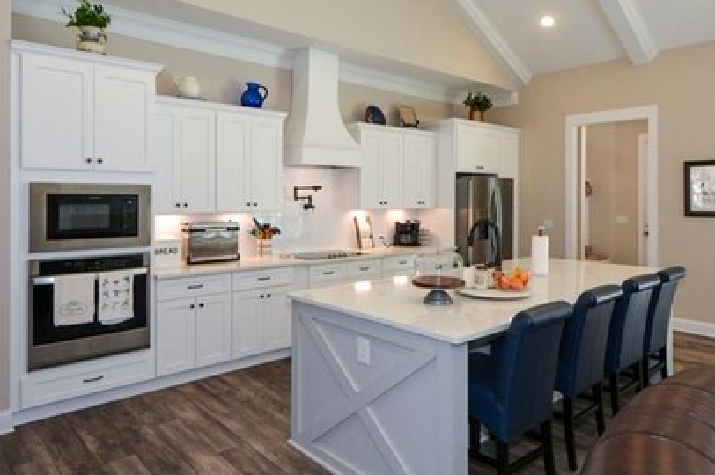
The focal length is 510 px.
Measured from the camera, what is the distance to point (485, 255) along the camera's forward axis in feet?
20.9

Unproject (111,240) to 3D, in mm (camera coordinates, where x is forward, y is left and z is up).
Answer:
(3656, 1698, -3)

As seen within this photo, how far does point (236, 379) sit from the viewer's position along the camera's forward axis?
4.30 metres

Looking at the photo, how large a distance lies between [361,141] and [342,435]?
3452 millimetres

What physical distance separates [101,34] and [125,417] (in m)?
2.61

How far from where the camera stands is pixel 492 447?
3124mm

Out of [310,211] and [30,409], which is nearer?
[30,409]

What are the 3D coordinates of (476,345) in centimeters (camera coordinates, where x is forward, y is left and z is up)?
(268, -62, -55)

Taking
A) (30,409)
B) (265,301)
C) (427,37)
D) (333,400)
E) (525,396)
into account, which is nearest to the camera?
(525,396)

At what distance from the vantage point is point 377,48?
5.08 m

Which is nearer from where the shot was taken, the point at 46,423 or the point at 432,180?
the point at 46,423

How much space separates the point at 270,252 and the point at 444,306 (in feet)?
9.28

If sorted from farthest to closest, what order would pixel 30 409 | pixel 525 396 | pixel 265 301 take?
1. pixel 265 301
2. pixel 30 409
3. pixel 525 396

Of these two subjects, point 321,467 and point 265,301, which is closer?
point 321,467

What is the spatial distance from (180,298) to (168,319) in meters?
0.17

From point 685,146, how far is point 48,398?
20.3 ft

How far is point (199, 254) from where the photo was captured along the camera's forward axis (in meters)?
4.46

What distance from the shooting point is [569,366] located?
8.79 ft

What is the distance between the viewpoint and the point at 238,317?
14.4 feet

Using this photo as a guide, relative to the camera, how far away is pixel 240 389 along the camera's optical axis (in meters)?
4.07

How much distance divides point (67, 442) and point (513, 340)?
2.69 meters

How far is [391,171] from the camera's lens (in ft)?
19.2

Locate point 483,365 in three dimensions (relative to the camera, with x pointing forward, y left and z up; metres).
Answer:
(2.65, -0.64, -0.63)
